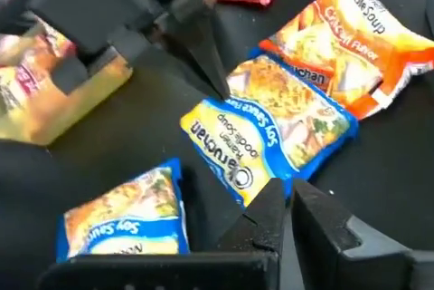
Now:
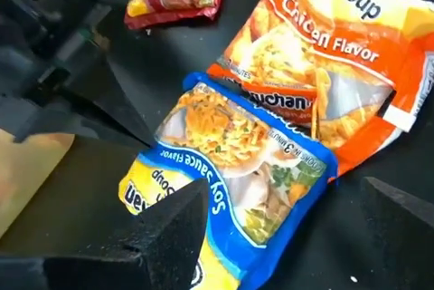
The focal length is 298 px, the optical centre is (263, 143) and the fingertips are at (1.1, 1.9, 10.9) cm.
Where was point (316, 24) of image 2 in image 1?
[344, 29]
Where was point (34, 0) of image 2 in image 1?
out of view
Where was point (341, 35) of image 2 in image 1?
[358, 40]
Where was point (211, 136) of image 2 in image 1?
[269, 93]
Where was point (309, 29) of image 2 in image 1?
[339, 31]
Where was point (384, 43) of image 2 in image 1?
[383, 50]
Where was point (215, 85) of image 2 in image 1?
[272, 58]
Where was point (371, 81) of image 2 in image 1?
[370, 72]
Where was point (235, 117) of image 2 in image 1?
[289, 83]
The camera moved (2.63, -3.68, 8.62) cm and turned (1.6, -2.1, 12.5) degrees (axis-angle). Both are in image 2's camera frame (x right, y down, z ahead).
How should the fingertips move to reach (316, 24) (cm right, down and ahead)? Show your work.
Same point in image 1: (344, 29)
Lens distortion: small
Without the rotation = (344, 29) rotated by (-1.6, 2.1, -12.5) degrees = (329, 21)
Parallax in x = 329 - 316 = 13 px
Pixels from centre = 329 - 263 = 66 px
Depth = (focal length * move right - pixels from centre * move ahead) / parallax = (298 * 2.63 - 66 * 8.62) / 13 = (783.74 - 568.92) / 13 = 214.82 / 13 = 16.5 cm
Right of the camera = (x - centre x) * depth / focal length = (316 - 263) * 16.5 / 298 = 2.9 cm
Down from the camera = (y - centre y) * depth / focal length = (24 - 143) * 16.5 / 298 = -6.6 cm
Offset = (right, down, depth) - fingertips = (2.9, -6.6, 16.5) - (1.1, 1.9, 10.9) = (1.8, -8.5, 5.6) cm
Between the fingers? no
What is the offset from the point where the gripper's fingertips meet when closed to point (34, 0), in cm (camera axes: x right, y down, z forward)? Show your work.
Same point in image 1: out of view, so can't triangulate
Depth: about 15.9 cm
Right of the camera: about -12.4 cm
Down from the camera: about -7.8 cm
Offset = (right, down, depth) - fingertips = (-12.4, -7.8, 15.9) - (1.1, 1.9, 10.9) = (-13.5, -9.7, 5.0) cm
Between the fingers? no
